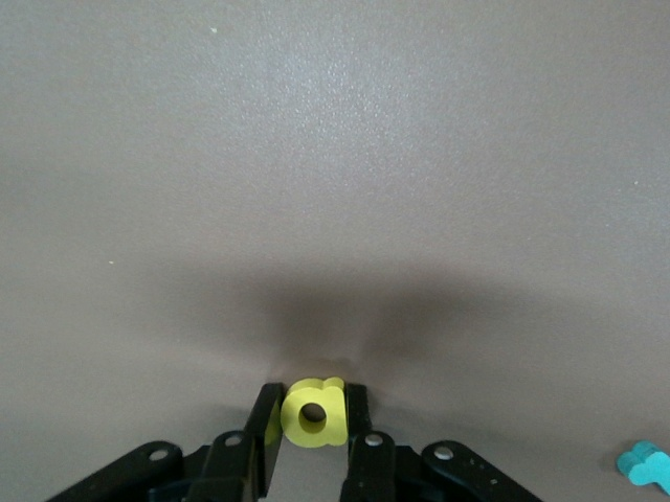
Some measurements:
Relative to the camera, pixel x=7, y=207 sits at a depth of 151 mm.
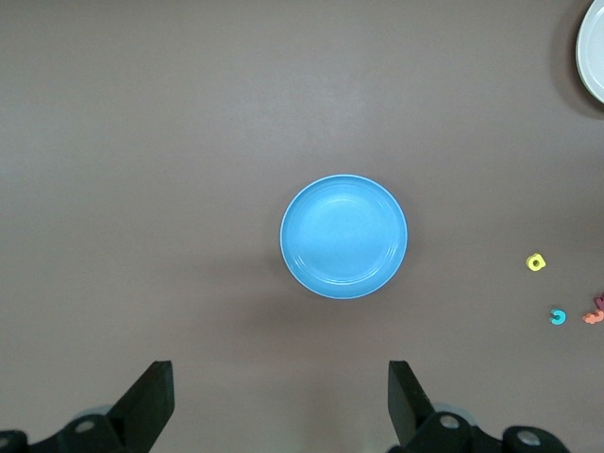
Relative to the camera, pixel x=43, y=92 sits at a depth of 564 mm.
